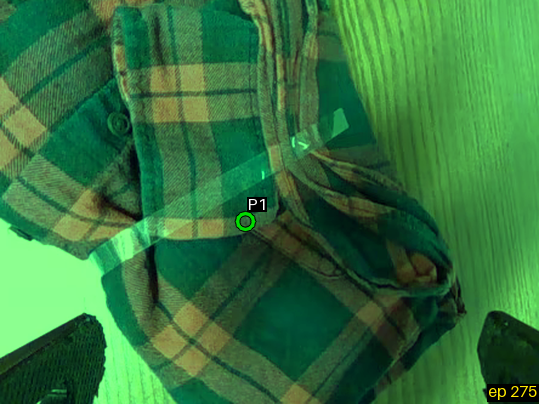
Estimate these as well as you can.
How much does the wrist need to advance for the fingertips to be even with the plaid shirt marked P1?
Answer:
99 mm
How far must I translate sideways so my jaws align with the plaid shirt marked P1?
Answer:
18 mm left
